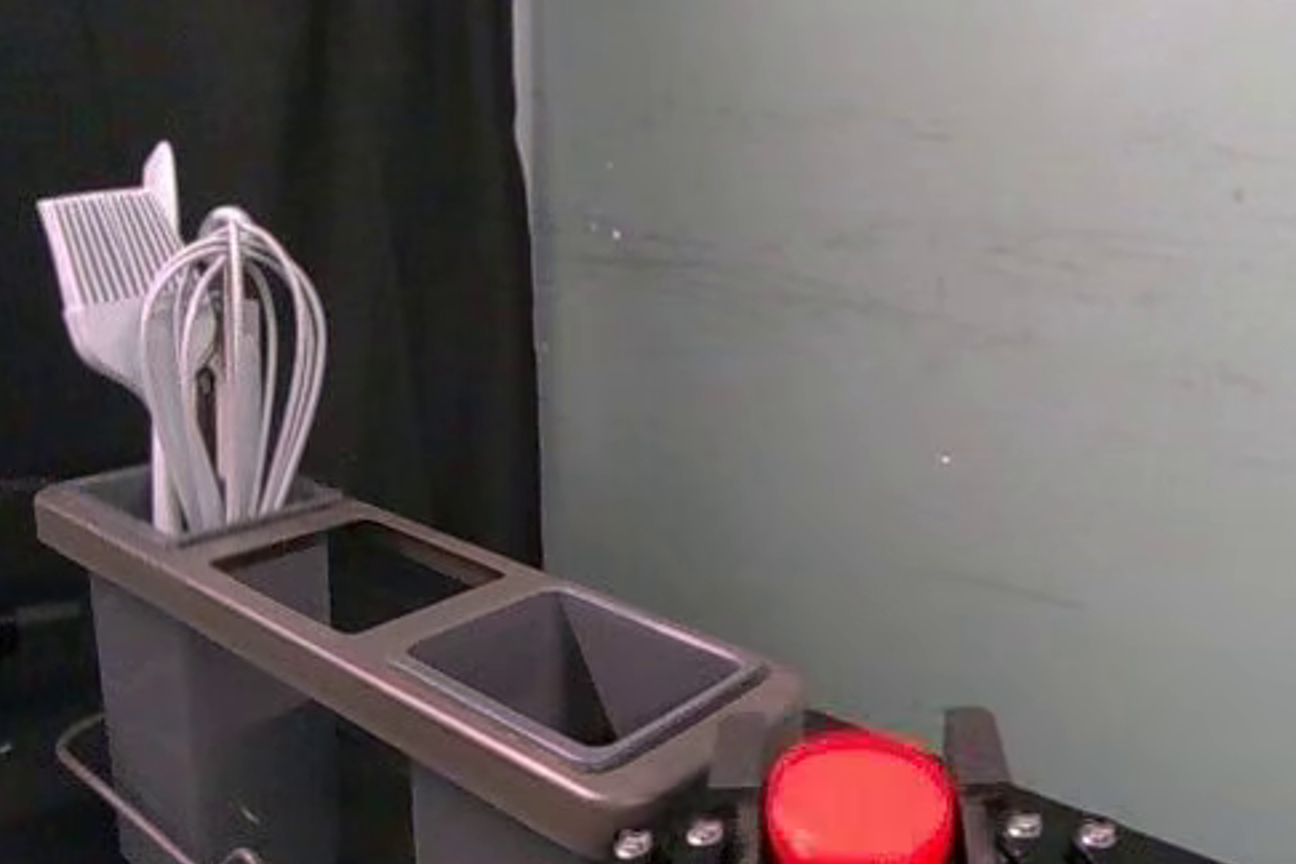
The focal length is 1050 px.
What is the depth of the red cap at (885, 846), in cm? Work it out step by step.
Real size ≈ 2.3 cm
Endpoints: (772, 846), (950, 846)
Size in the image = 950 - 772 = 178 px
Distance from the camera = focal length × real size / size in the image = 1050 × 2.3 / 178 = 13.6 cm
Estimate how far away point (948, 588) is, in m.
0.780
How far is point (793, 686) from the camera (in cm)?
21.6
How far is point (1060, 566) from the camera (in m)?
0.730
